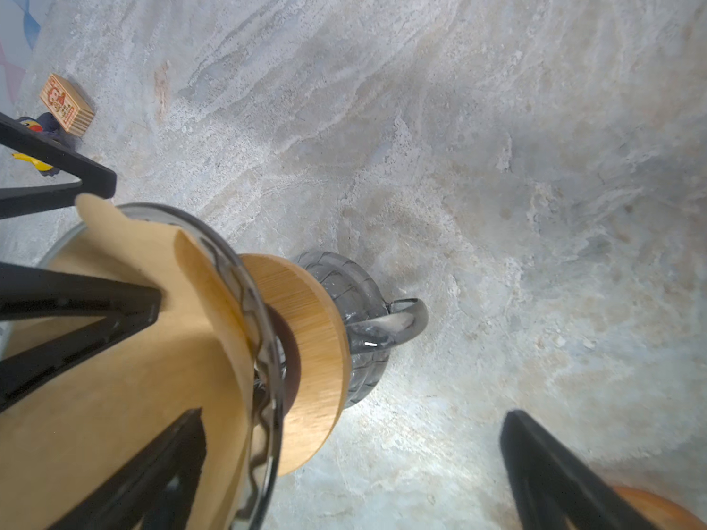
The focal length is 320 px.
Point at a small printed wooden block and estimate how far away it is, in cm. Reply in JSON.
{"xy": [62, 100], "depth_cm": 33.0}
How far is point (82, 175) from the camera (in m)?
0.166
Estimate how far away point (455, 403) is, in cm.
22.7
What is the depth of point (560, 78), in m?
0.213
